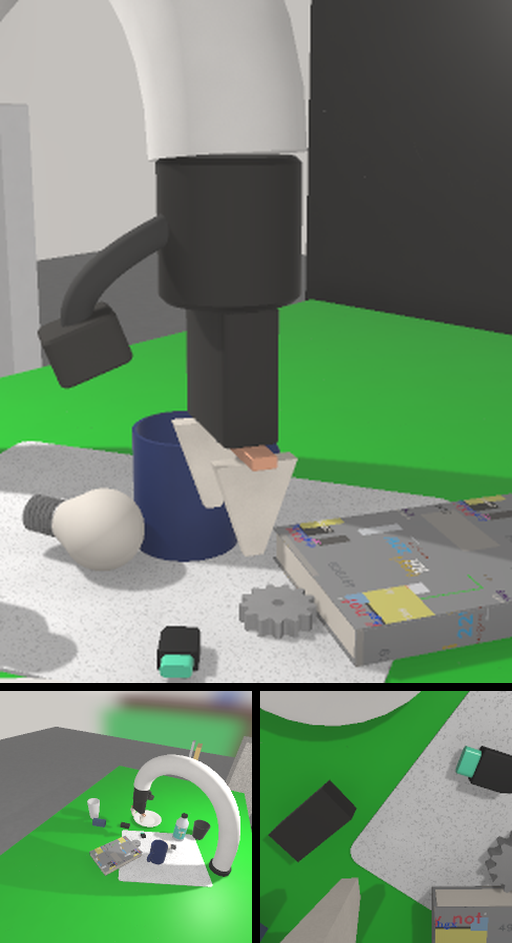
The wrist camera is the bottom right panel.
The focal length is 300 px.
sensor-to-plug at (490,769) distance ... 170 mm
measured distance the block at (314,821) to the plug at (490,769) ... 113 mm
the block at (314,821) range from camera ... 190 mm
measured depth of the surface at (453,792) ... 192 mm
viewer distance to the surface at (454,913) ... 202 mm
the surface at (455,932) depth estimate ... 209 mm
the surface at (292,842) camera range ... 198 mm
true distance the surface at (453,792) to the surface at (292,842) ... 110 mm
